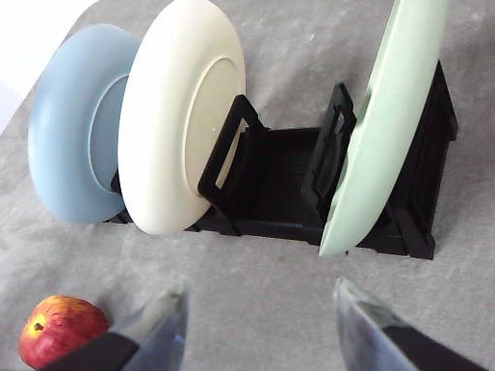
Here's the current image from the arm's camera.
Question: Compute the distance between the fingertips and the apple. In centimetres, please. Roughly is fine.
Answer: 32cm.

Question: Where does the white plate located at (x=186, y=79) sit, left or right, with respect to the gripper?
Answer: Left.

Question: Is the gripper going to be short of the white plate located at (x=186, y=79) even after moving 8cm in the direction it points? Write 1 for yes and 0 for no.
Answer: 1

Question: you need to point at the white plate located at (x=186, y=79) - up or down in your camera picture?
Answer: Up.

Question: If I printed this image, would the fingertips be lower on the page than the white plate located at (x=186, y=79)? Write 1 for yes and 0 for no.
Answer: 1.

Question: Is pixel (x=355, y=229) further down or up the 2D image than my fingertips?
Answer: Up.

